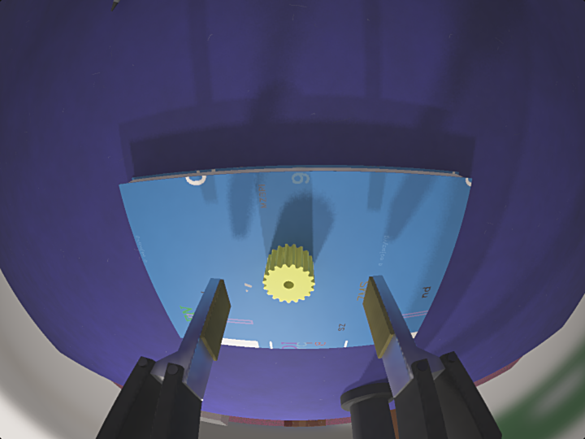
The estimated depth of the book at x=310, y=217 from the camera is 13 cm.
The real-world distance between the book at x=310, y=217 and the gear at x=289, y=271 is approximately 3 cm.
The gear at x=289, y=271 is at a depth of 12 cm.
